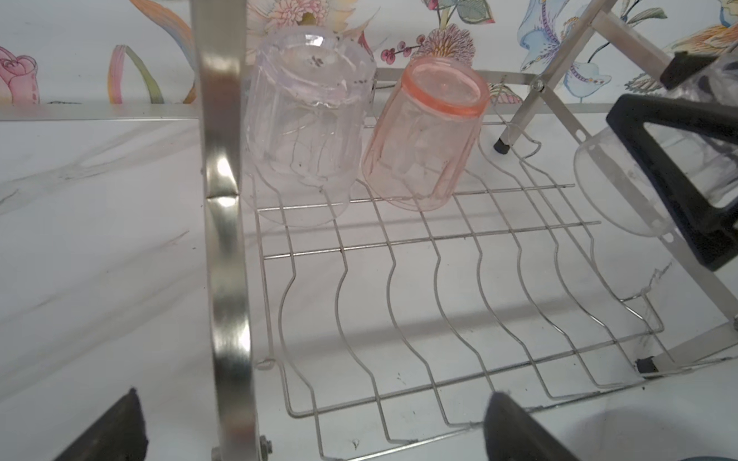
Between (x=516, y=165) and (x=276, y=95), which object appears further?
(x=516, y=165)

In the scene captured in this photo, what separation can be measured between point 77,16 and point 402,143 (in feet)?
0.987

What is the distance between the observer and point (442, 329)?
0.297 metres

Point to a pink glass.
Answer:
(425, 133)

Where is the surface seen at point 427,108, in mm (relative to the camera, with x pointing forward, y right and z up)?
(227, 33, 69)

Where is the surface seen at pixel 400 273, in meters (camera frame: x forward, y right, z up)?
(0.313, 0.023, -0.031)

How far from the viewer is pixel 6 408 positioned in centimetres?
18.7

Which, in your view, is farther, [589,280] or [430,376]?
[589,280]

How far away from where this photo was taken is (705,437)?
0.315 metres

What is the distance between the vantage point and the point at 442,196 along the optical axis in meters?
0.281

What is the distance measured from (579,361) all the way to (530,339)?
3.8 cm

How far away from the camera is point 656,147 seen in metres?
0.199

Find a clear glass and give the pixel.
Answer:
[307, 121]

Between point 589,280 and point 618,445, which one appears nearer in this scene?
point 618,445

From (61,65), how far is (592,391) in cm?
51.1

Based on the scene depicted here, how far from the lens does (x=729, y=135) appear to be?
6.80 inches

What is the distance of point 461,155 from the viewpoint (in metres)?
0.258

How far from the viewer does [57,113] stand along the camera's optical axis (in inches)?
12.32

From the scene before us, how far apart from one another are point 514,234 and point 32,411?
0.377 m
